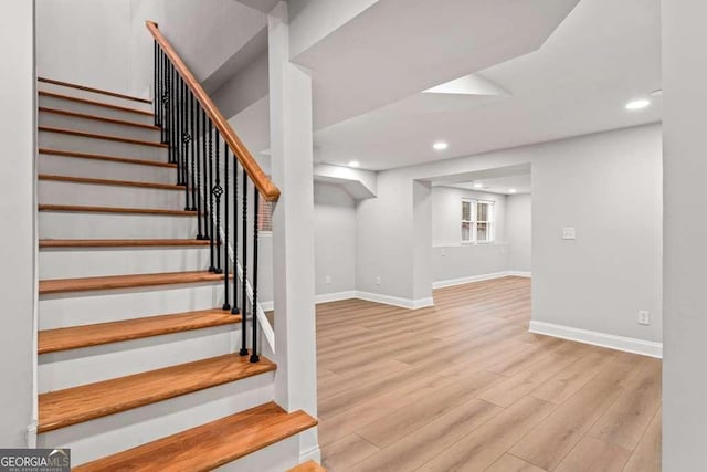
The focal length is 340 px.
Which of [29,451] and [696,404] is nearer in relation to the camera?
[696,404]

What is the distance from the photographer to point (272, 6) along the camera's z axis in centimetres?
177

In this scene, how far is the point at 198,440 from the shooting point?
1449 mm

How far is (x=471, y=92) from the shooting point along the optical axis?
2.71m

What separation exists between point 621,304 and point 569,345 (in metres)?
0.68

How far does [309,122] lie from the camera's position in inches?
71.6

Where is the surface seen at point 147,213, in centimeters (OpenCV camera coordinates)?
(-137, -15, 227)

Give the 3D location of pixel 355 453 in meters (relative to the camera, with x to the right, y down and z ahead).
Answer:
(0.01, 1.23, 1.93)

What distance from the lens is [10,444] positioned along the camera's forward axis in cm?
114

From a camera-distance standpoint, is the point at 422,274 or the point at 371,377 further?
the point at 422,274

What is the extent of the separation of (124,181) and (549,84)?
3227mm

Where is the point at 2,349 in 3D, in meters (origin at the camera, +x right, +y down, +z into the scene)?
(-1.15, 0.37, 1.13)

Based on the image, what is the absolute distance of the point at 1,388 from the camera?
1.12 m

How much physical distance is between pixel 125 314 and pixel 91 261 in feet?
1.32

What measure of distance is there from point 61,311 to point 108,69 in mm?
3520

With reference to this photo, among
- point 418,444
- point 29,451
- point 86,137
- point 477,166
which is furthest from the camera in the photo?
point 477,166

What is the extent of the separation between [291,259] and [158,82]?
2.73m

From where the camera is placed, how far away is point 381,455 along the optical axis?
6.25 feet

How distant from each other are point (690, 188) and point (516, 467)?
172 centimetres

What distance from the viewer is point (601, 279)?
3781 millimetres

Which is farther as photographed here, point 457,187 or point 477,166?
point 457,187

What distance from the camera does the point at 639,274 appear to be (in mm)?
3555

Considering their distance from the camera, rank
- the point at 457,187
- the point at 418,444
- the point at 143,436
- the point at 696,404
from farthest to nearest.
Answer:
the point at 457,187, the point at 418,444, the point at 143,436, the point at 696,404
